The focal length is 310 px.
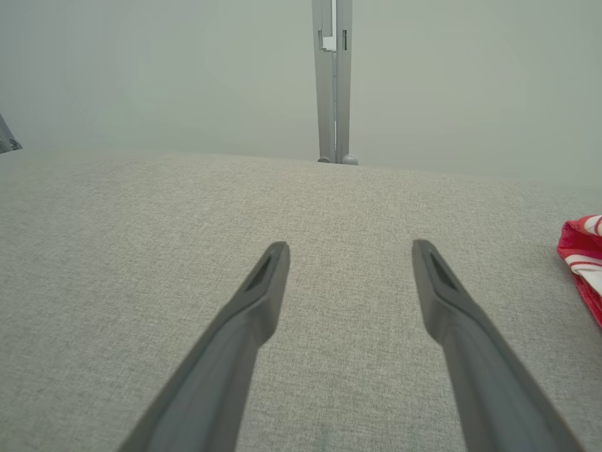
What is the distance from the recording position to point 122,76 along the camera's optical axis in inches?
28.90

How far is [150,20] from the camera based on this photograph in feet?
2.126

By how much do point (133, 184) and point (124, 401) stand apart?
27.2 cm

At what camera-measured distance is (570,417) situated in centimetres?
14.9

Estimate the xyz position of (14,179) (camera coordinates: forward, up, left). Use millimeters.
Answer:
(431, 60, 369)

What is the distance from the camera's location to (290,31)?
1.926 ft

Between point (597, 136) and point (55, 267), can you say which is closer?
point (55, 267)

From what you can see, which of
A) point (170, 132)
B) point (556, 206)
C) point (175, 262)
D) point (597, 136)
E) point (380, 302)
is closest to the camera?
point (380, 302)

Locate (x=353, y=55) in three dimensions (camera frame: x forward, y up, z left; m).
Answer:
(0.583, 0.328, -0.100)

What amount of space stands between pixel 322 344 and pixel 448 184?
0.825 ft

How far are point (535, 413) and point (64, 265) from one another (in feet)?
1.064

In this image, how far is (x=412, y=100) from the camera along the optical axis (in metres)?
0.592

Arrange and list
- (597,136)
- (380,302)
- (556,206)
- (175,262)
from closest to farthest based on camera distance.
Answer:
(380,302) → (175,262) → (556,206) → (597,136)

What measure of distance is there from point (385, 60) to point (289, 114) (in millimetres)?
223

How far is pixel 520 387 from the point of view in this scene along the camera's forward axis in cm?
5.6

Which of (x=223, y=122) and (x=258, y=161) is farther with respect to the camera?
(x=223, y=122)

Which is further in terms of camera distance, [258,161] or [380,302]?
[258,161]

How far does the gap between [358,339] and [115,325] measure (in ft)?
0.524

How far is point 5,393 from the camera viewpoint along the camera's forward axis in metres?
0.191

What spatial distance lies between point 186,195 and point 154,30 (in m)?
0.511

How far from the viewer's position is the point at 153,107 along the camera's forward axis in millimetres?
754

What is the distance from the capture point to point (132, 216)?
1.069 feet

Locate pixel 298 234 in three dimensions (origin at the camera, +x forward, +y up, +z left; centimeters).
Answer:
(27.6, -0.7, 0.1)
